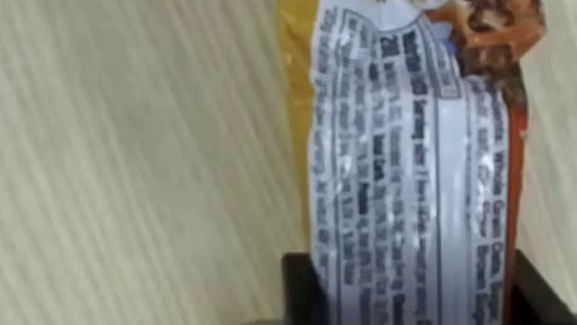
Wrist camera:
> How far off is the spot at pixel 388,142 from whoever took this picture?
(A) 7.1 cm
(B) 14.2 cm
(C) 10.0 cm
B
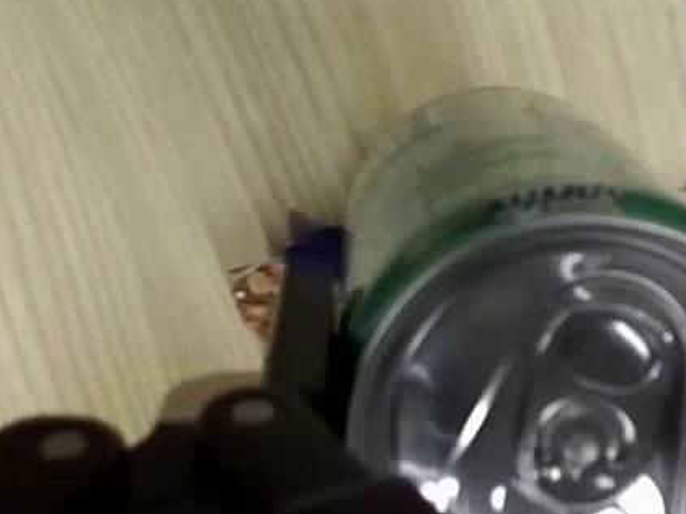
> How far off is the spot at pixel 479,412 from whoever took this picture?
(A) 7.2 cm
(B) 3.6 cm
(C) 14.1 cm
C
